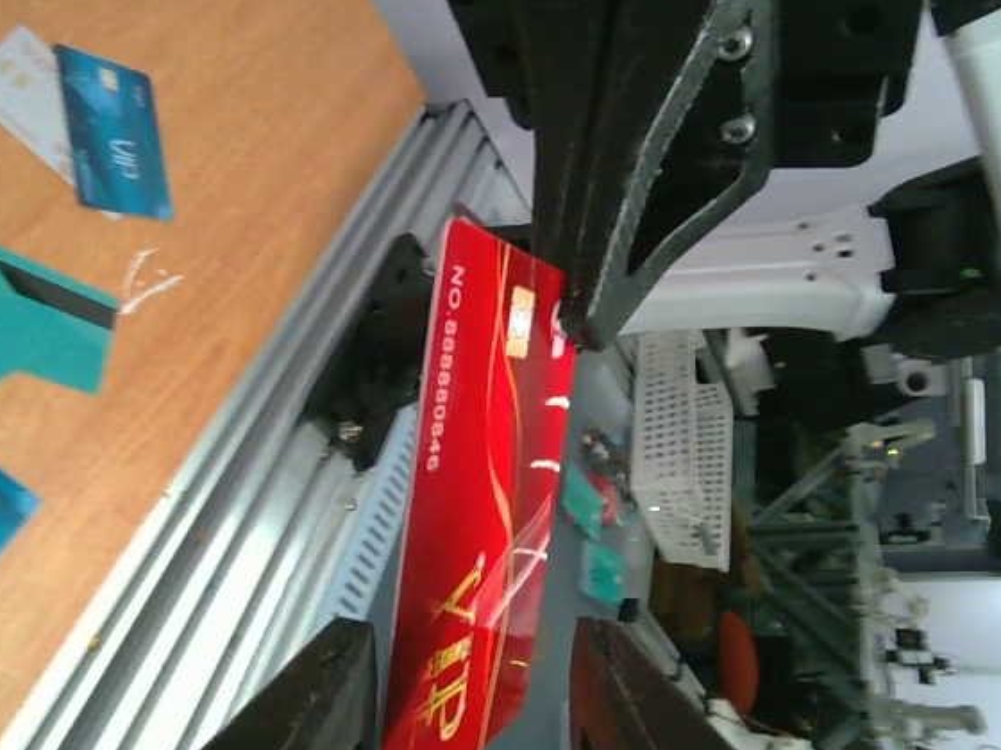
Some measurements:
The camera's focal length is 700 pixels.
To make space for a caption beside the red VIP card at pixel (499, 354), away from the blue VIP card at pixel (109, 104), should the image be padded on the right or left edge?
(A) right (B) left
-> (A)
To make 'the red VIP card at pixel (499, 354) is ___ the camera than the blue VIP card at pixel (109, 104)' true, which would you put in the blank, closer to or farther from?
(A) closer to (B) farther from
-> (A)
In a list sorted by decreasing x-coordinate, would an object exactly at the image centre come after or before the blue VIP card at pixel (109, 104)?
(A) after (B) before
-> (B)
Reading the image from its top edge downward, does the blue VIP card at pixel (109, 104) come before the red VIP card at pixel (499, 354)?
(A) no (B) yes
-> (B)
